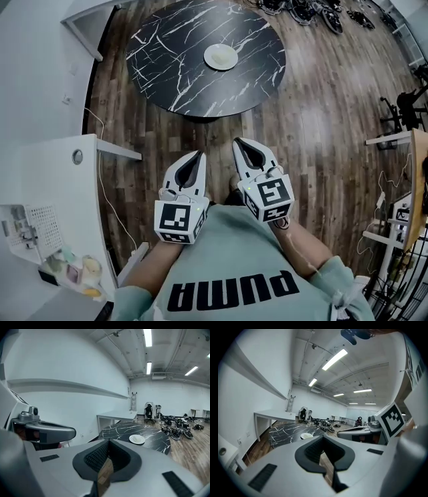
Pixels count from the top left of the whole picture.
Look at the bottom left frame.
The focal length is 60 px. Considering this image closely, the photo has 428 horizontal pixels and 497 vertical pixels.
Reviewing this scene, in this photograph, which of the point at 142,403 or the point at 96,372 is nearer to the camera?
the point at 96,372

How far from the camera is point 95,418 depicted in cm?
160.2

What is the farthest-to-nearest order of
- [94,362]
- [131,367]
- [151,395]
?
[151,395] > [131,367] > [94,362]

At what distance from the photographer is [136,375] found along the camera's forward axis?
3156 mm

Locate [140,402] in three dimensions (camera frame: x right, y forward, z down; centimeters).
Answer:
(273.2, 389.2, -81.7)

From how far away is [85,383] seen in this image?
1065mm

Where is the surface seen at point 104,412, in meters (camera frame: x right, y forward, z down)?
(-0.007, 1.898, -0.005)

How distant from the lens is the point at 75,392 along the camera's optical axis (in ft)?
3.56

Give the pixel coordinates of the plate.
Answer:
(137, 439)

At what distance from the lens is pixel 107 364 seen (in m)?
1.61

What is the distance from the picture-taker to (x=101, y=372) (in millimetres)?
1404

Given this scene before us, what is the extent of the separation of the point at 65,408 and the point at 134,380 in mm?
5070

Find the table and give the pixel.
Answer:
(117, 432)

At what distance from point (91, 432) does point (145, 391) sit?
4.54m

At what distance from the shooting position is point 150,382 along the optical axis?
318.9 centimetres

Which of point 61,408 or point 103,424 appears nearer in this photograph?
point 61,408

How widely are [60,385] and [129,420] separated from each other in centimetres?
146.4

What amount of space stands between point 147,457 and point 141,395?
4847 mm

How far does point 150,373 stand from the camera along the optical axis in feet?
8.52
